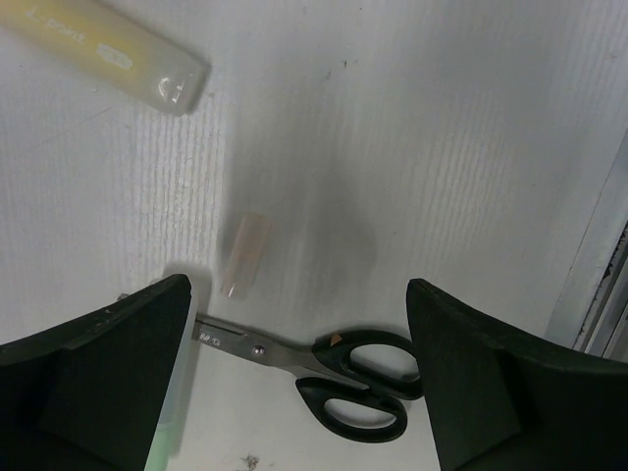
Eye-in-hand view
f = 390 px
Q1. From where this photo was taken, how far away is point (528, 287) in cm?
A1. 18.0

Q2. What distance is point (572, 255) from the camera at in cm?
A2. 17.5

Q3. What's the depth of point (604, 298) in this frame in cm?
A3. 18.3

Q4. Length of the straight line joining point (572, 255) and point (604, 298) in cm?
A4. 3.1

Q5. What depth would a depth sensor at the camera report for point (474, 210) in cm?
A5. 16.8

